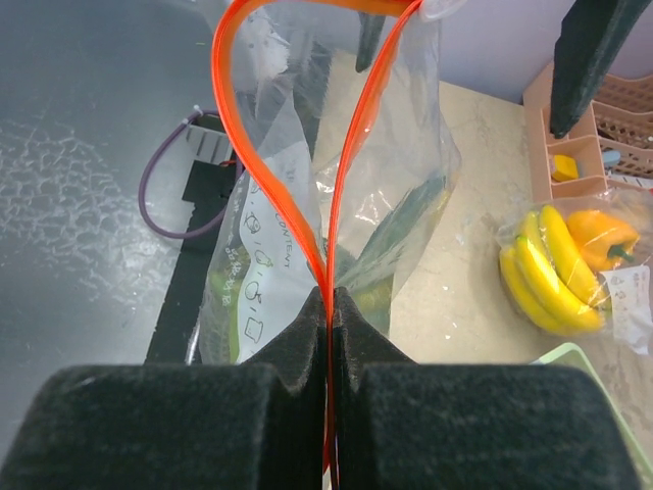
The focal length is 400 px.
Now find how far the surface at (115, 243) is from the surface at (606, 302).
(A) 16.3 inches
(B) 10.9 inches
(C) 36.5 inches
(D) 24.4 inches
(D) 24.4 inches
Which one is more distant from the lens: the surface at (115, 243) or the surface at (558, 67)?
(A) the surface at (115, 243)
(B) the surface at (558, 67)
(A) the surface at (115, 243)
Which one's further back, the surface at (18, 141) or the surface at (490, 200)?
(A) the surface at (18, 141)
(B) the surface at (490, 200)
(B) the surface at (490, 200)
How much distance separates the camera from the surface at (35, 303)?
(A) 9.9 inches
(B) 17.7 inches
(B) 17.7 inches
